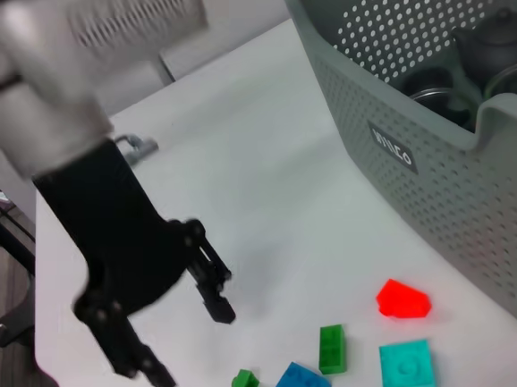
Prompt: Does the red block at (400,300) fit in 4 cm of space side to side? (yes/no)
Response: yes

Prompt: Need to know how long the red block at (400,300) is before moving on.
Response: A ruler laid along the red block at (400,300) would read about 3.4 cm.

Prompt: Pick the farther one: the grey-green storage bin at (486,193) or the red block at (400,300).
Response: Of the grey-green storage bin at (486,193) and the red block at (400,300), the more distant from the viewpoint is the red block.

